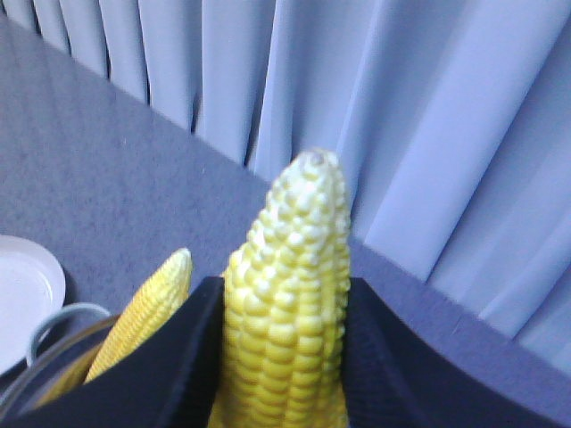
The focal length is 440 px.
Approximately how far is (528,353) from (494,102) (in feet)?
1.062

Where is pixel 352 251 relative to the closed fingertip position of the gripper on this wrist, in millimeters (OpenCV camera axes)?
(98, 44, 516)

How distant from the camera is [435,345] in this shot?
538 mm

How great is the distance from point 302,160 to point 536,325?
55.3cm

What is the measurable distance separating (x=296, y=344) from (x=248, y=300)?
1.5cm

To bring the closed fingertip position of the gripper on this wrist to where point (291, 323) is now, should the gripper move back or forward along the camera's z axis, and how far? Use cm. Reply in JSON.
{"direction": "back", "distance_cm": 2.2}

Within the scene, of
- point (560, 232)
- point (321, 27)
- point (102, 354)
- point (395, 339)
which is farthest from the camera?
point (321, 27)

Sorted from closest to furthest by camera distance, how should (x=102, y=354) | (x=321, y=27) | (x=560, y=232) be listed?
(x=102, y=354) < (x=560, y=232) < (x=321, y=27)

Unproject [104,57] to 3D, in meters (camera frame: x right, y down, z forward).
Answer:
(-0.353, -0.282, 0.866)

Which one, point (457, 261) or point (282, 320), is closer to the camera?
point (282, 320)

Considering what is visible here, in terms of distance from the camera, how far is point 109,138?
2.458ft

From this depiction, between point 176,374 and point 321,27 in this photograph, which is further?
point 321,27

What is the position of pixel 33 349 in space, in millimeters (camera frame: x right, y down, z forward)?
(-195, 115, 344)

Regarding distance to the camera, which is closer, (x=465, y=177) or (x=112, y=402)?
(x=112, y=402)

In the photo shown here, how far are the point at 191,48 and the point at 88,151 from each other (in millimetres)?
235

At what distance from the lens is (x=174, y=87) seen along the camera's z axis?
76.4 cm

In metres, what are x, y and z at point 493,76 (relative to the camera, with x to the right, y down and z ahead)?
(0.197, -0.118, 0.418)

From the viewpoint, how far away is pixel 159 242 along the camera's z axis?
1.944 ft

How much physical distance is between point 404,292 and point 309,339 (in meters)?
0.523

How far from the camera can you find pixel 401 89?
50.1 centimetres

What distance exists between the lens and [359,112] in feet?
1.721

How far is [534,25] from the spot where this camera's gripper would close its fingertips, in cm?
37.8

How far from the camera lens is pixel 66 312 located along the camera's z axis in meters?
0.364

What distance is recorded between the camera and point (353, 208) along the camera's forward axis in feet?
2.121

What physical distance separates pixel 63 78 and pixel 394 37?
69.2cm

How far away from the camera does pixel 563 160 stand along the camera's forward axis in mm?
434

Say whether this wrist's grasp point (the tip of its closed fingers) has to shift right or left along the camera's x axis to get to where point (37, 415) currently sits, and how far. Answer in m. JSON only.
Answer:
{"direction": "left", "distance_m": 0.033}
